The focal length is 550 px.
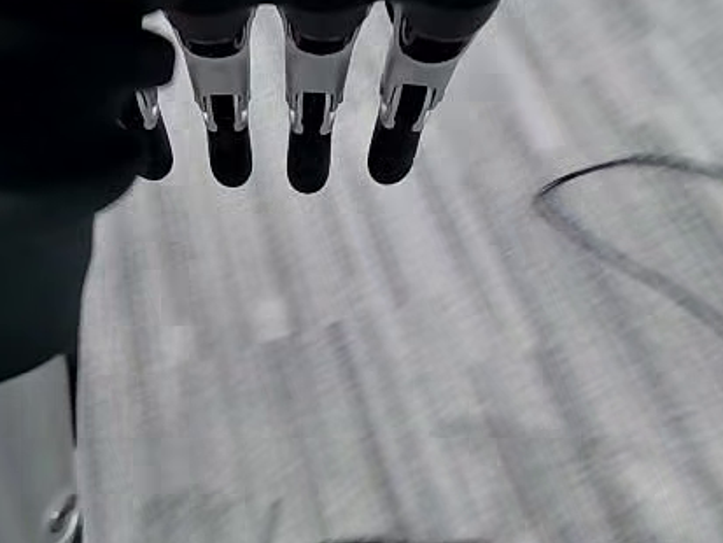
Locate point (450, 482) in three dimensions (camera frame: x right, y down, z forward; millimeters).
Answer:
(81, 195, 509)

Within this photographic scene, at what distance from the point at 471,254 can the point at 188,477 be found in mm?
370

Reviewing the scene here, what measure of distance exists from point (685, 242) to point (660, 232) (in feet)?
0.08

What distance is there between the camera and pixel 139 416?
0.53 meters

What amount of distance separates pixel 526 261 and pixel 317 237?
0.715 ft

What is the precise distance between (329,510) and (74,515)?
0.46 meters

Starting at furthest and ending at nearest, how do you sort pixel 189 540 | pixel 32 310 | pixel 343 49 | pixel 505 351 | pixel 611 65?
pixel 611 65
pixel 505 351
pixel 189 540
pixel 343 49
pixel 32 310

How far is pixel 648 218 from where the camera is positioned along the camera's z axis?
0.62m

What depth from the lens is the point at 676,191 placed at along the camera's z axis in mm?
633

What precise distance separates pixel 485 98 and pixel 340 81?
1.857 feet

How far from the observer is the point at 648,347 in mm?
563

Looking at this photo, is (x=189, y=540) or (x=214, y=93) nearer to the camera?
(x=214, y=93)

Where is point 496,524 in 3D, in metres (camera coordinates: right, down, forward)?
(0.119, 0.226, 0.495)

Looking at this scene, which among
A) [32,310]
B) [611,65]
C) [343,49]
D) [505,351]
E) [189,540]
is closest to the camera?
[32,310]

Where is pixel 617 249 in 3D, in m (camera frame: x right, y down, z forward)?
(0.252, -0.019, 0.607)

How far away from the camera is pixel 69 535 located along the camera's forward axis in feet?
0.24

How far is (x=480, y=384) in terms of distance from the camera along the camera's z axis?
0.55 metres

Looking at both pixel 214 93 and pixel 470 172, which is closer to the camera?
pixel 214 93

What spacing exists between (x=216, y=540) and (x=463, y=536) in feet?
0.74

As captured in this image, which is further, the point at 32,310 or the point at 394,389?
the point at 394,389

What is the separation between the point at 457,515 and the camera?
0.50 meters

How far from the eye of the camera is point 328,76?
15.8 centimetres

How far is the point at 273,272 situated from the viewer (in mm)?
600
